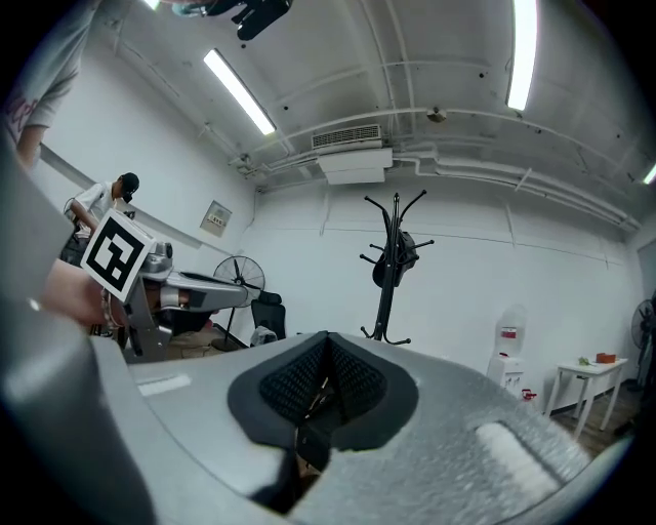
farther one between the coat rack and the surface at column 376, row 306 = surface at column 376, row 306
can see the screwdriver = No.
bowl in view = No.
